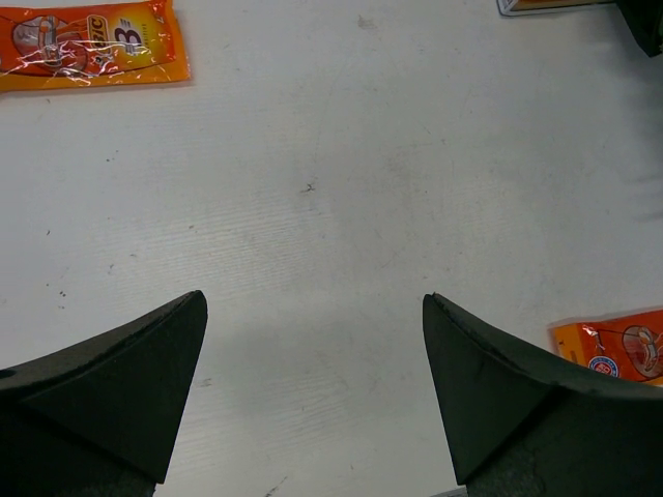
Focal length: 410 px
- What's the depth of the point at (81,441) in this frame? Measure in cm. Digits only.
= 7.5
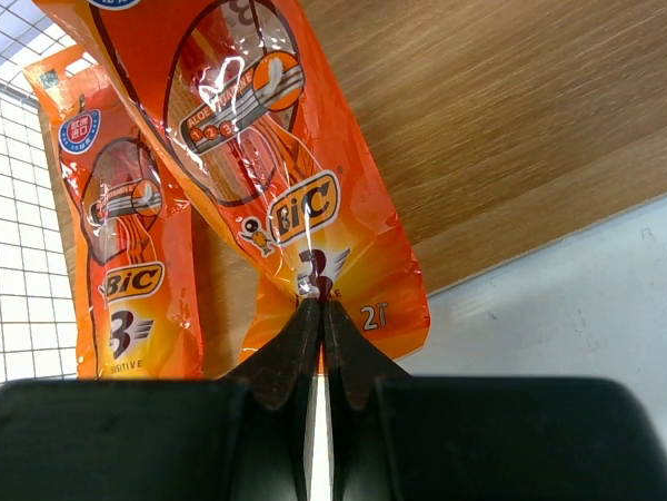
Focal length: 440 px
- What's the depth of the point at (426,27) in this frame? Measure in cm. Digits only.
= 17.2
